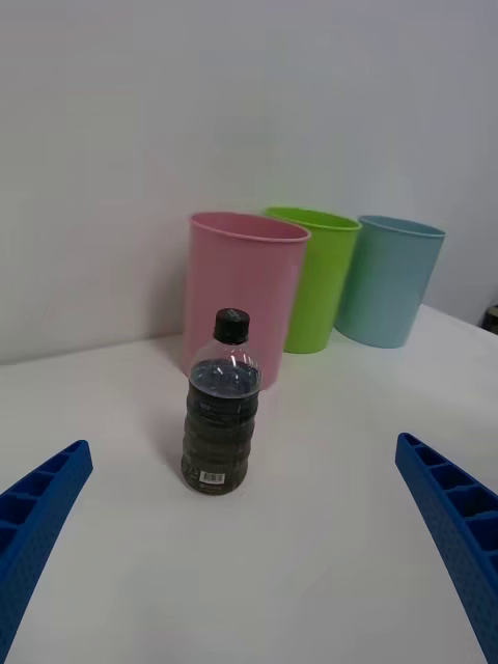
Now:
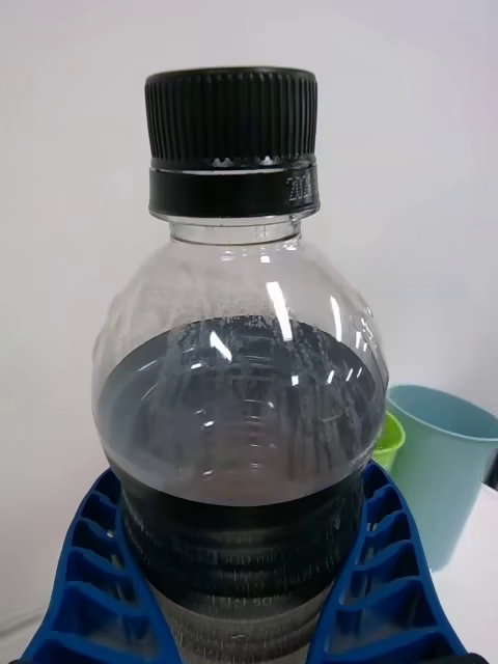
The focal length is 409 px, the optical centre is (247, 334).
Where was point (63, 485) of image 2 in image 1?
[126, 246]
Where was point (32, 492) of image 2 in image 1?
[107, 246]
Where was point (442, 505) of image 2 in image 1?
[395, 292]
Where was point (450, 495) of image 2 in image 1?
[401, 283]
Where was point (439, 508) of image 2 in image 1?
[392, 295]
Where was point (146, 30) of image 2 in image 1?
out of view
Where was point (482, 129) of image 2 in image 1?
out of view
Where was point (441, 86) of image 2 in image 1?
out of view
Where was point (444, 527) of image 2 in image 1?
[397, 311]
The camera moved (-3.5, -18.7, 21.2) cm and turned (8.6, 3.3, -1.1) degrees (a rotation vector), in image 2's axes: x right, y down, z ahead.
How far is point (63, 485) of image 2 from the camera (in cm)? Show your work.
Same point in image 1: (126, 246)
Lens distortion: small
Without the rotation = (126, 246) rotated by (-8.6, -3.3, 1.1) degrees = (104, 305)
Shift in y = 305 - 485 = -180 px
Pixels from centre = 305 - 334 = -29 px
Depth = (focal length × move down - pixels from centre × move ahead) / shift = (409 × (-18.7) - (-29) × 21.2) / (-180) = (-7648.3 - (-614.8)) / (-180) = -7033.5 / (-180) = 39.1 cm
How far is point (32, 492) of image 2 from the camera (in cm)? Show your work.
Same point in image 1: (107, 246)
Lens distortion: small
Without the rotation = (107, 246) rotated by (-8.6, -3.3, 1.1) degrees = (85, 305)
Shift in y = 305 - 492 = -187 px
Pixels from centre = 305 - 334 = -29 px
Depth = (focal length × move down - pixels from centre × move ahead) / shift = (409 × (-18.7) - (-29) × 21.2) / (-187) = (-7648.3 - (-614.8)) / (-187) = -7033.5 / (-187) = 37.6 cm
